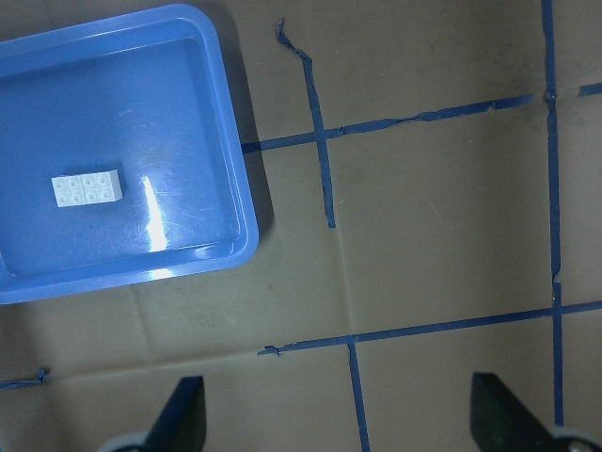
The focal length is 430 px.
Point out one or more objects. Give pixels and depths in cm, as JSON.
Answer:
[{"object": "white blocks", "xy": [87, 188], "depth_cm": 46.1}, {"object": "blue tray", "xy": [188, 94], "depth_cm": 45.2}]

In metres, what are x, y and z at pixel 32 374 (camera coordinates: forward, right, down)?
(0.544, -0.345, 0.190)

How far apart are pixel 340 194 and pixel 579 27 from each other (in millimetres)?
286

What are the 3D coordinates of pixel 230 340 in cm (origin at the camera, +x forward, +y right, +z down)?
(52.0, -9.1, 14.0)

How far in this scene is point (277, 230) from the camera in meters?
0.485

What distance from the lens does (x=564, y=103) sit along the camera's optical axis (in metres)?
0.440

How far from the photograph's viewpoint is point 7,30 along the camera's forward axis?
446 millimetres

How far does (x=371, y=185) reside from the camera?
46.9cm

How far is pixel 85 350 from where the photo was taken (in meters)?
0.533

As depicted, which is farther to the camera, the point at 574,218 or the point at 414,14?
the point at 574,218

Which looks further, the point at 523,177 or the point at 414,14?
the point at 523,177

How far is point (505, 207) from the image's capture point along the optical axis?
0.468 metres

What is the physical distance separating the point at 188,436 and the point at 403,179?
383 mm

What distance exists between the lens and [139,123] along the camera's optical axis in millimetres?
461

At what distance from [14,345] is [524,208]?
0.623 metres

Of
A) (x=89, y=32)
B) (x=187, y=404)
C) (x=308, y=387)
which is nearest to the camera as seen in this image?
(x=187, y=404)

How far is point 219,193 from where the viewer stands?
47.7cm

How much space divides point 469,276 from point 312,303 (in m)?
0.180
